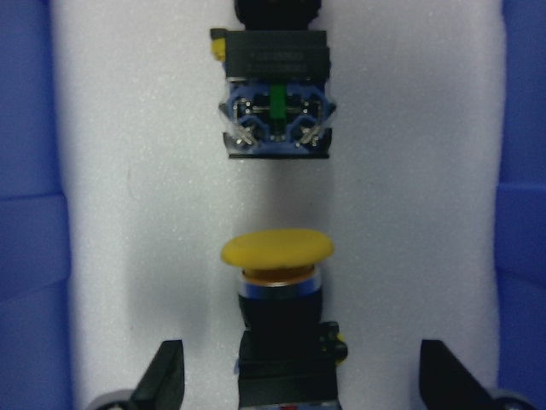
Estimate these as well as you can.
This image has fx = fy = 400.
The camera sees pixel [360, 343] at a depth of 16.1 cm.
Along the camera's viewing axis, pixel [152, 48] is 15.2 cm out.
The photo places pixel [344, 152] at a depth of 15.6 cm.
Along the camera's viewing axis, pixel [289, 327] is 13.3 cm out.
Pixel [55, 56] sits 15.2 cm from the camera.
